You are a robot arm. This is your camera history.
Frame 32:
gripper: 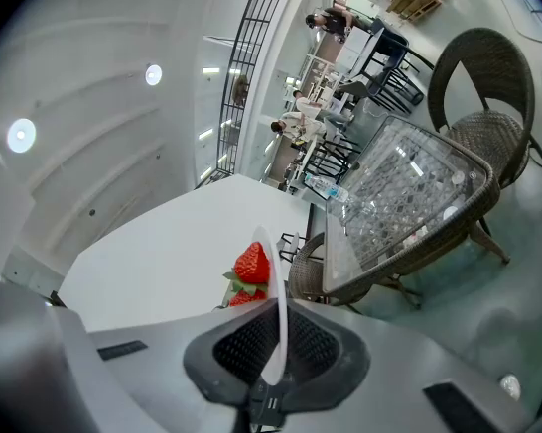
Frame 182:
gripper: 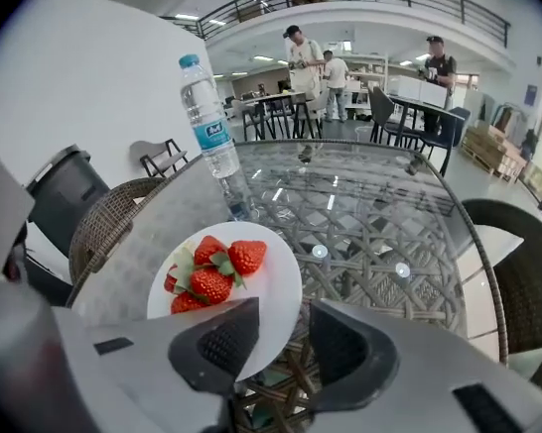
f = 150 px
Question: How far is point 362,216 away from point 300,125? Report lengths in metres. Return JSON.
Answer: {"value_m": 2.3}

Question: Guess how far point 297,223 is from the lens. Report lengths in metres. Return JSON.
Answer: {"value_m": 0.2}

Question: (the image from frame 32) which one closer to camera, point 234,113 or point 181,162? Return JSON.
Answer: {"value": "point 234,113"}

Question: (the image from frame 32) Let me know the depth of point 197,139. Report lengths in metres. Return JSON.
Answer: {"value_m": 5.0}

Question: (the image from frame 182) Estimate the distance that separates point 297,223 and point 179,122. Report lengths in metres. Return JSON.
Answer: {"value_m": 2.2}

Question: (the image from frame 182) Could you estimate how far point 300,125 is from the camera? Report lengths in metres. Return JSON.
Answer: {"value_m": 2.0}

